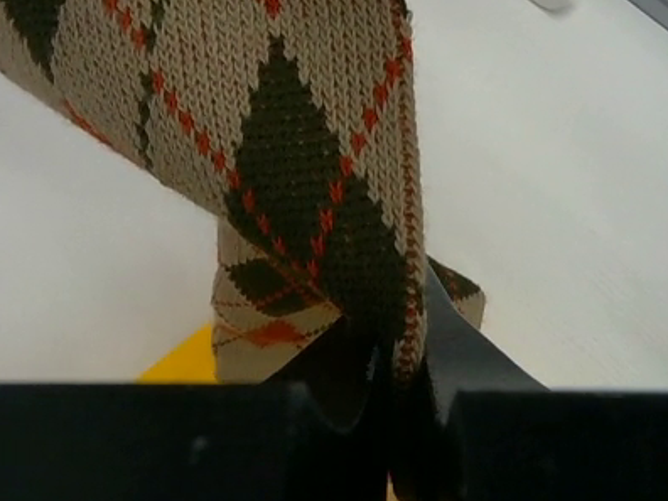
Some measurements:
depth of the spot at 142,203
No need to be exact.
The spot at 142,203 sits 39cm from the camera.
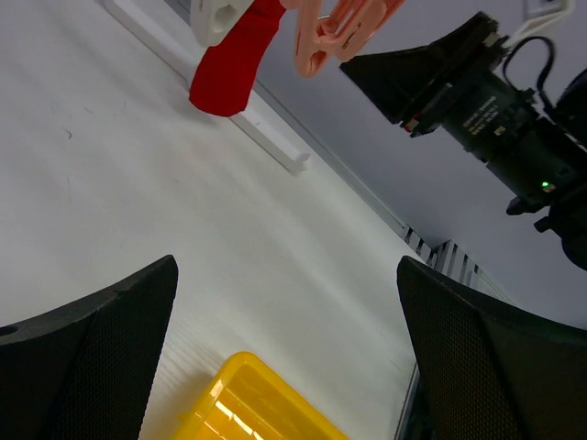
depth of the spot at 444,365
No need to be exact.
The spot at 444,365 sits 10cm from the camera.
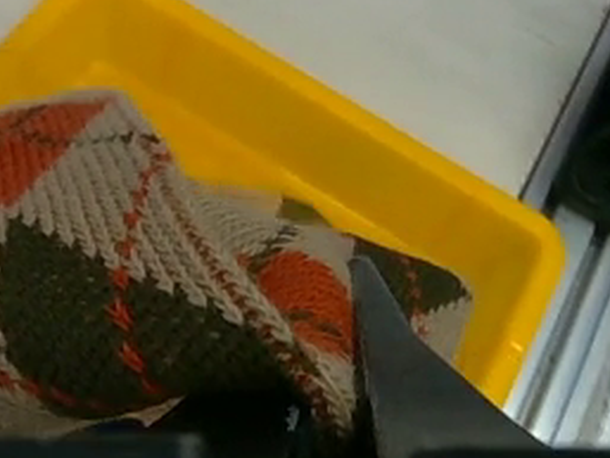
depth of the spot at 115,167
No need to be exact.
The spot at 115,167 sits 11cm from the camera.
